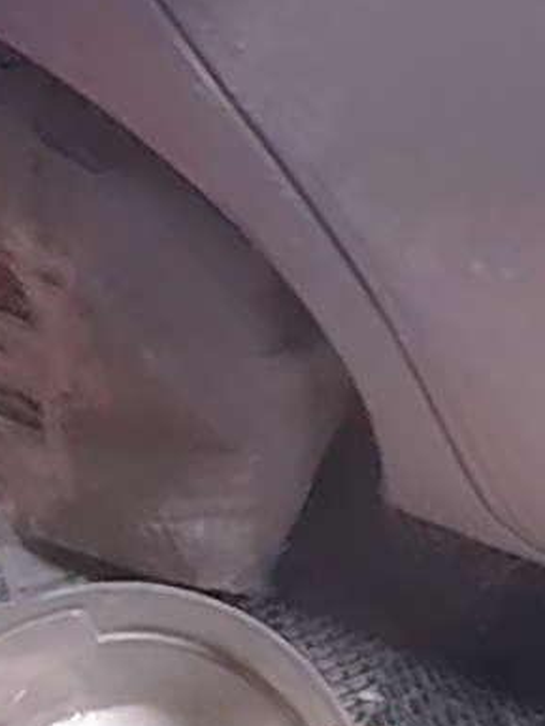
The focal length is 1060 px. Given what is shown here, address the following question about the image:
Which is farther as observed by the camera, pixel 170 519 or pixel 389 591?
pixel 389 591

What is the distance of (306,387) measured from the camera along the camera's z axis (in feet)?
2.22

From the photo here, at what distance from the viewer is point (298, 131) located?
0.45 meters

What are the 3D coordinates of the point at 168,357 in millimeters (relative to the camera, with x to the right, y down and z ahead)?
(-65, -3, 669)

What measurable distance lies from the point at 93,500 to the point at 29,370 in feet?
0.51

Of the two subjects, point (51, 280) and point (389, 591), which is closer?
point (51, 280)

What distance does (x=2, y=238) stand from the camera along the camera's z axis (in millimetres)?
608

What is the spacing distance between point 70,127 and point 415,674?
58.6cm

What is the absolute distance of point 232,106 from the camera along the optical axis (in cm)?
45.1

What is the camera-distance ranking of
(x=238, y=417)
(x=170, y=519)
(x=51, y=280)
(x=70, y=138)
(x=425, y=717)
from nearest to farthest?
(x=70, y=138) < (x=51, y=280) < (x=238, y=417) < (x=170, y=519) < (x=425, y=717)

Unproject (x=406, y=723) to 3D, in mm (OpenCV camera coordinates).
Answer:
(116, 313, 902)

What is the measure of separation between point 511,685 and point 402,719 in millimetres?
111

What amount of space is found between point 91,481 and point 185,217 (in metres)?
0.30

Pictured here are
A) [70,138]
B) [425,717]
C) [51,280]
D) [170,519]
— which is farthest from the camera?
[425,717]

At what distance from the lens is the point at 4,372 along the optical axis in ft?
2.44

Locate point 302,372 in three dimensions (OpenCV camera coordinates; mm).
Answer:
(19, 6, 667)

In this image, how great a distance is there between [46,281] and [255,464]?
0.19 metres

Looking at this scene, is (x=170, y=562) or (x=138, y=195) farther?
(x=170, y=562)

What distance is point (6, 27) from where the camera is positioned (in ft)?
1.64

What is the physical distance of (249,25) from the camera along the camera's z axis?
1.391 ft

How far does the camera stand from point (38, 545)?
0.94 m

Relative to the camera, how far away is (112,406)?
2.409ft

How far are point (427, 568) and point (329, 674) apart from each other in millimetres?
133
